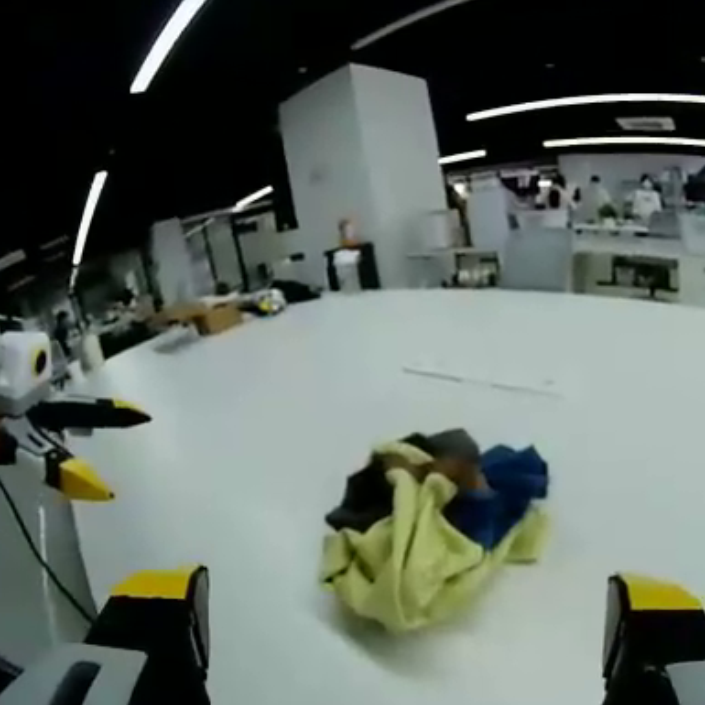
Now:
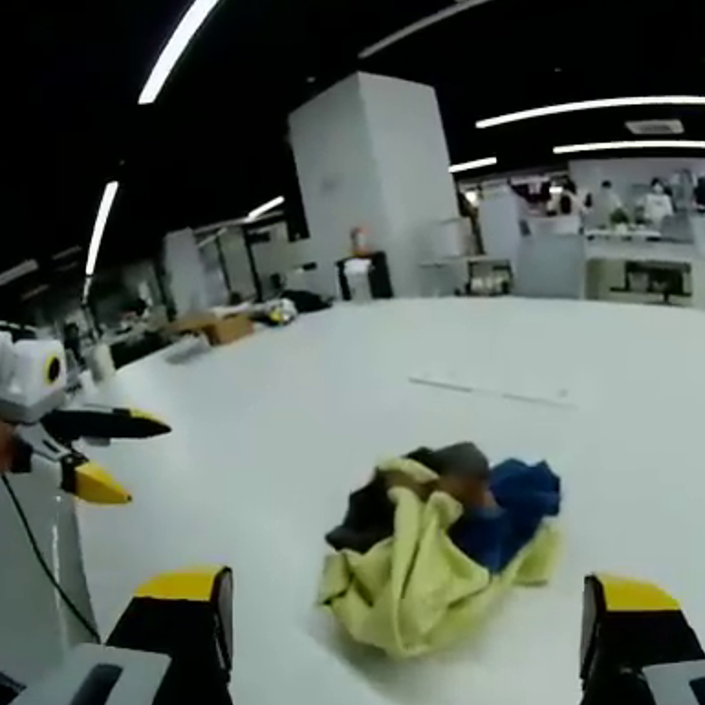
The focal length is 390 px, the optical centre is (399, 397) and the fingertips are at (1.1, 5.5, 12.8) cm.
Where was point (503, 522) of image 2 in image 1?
[495, 503]
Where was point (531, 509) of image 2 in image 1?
[521, 491]
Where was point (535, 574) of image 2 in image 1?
[525, 552]
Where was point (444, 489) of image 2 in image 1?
[439, 471]
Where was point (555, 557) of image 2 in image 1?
[544, 537]
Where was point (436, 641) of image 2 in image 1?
[434, 615]
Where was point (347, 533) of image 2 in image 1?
[345, 514]
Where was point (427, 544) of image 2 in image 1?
[424, 523]
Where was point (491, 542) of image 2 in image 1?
[484, 521]
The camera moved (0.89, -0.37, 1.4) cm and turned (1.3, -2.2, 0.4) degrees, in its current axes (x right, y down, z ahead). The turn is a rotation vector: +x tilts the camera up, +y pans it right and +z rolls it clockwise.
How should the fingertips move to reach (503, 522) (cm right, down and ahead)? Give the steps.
In image 1: (495, 503)
Lens distortion: too large to triangulate
Estimated depth ≈ 25.8 cm
Right of the camera ≈ 7.4 cm
Down from the camera ≈ 8.9 cm
From the fingertips = (right, down, depth) − fingertips = (7.4, 8.9, 25.8) − (1.1, 5.5, 12.8) = (6.3, 3.4, 13.0) cm
Would closing now pinch that exact spot? no
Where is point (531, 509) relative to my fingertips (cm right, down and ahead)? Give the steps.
In image 1: (521, 491)
Lens distortion: small
Without the rotation = (521, 491) rotated by (-1.3, 2.2, -0.4) degrees = (539, 501)
Parallax in x = 539 − 531 = 8 px, too small to triangulate
Estimated depth ≈ 26.7 cm
Right of the camera ≈ 9.8 cm
Down from the camera ≈ 8.3 cm
From the fingertips = (right, down, depth) − fingertips = (9.8, 8.3, 26.7) − (1.1, 5.5, 12.8) = (8.7, 2.8, 13.9) cm
Would closing now pinch that exact spot? no
